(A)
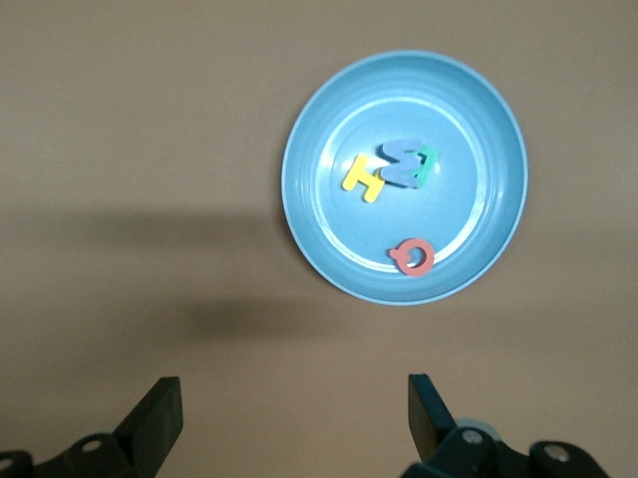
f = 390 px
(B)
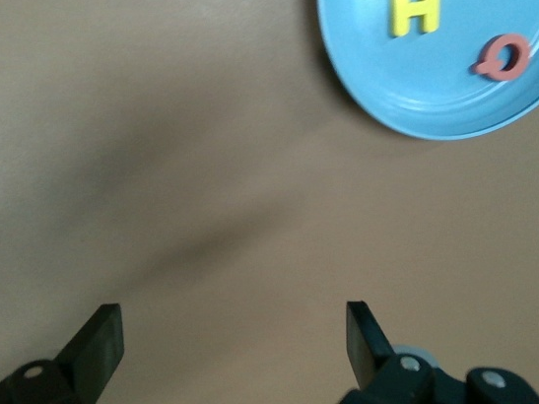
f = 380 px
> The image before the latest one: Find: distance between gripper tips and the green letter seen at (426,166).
I estimate 21.7 centimetres.
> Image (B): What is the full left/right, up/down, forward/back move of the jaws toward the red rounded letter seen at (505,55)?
18.6 centimetres to the right, 12.7 centimetres up and 11.8 centimetres forward to reach the red rounded letter seen at (505,55).
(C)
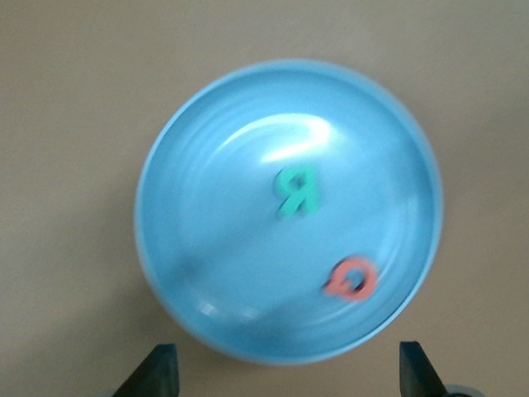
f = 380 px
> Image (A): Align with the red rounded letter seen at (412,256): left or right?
The answer is right.
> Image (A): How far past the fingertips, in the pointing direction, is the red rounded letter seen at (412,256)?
I'd say 16.5 centimetres.
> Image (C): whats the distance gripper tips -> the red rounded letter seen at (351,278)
The gap is 11.7 centimetres.
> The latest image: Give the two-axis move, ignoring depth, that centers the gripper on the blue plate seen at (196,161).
Shift 6.5 centimetres to the left and 8.2 centimetres up.
